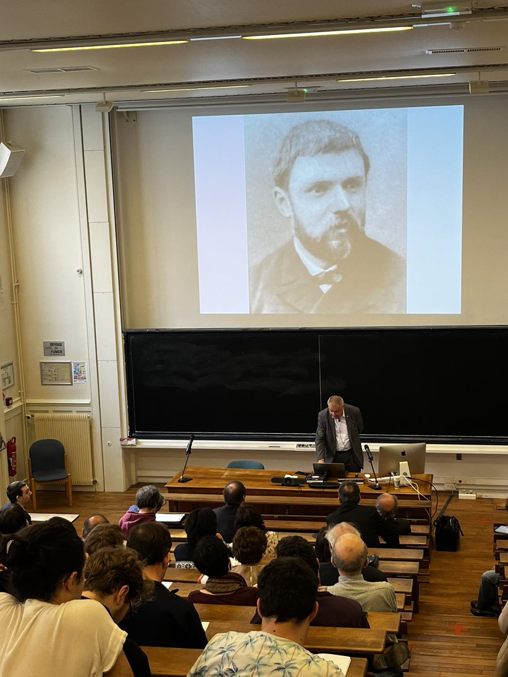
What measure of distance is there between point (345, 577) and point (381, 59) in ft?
13.8

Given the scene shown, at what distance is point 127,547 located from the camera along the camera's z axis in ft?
11.0

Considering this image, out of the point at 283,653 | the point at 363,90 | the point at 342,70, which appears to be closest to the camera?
the point at 283,653

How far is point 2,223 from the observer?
9216 millimetres

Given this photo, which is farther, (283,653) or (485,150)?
(485,150)

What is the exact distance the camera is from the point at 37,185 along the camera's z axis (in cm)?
925

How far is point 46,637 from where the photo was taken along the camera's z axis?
1.99m

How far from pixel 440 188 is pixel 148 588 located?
6724mm

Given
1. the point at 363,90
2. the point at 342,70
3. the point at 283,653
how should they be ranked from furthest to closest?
the point at 363,90 → the point at 342,70 → the point at 283,653

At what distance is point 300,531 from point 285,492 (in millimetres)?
645

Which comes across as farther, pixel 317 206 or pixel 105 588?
pixel 317 206

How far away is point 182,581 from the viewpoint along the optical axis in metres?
4.84

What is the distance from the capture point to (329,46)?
18.8ft

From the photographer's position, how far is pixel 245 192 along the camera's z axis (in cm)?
907

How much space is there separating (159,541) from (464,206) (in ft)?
20.4

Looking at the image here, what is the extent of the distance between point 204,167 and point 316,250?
5.26 ft

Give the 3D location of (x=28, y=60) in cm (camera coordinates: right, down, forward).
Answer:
(-165, -204, 580)

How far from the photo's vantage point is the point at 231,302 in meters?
9.26

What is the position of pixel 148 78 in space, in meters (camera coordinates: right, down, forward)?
(-0.93, -2.29, 6.97)

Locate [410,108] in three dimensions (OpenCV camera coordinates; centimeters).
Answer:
(170, -250, 861)

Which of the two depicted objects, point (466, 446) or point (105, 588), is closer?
point (105, 588)

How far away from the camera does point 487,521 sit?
815 centimetres

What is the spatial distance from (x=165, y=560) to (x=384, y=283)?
5.79 m
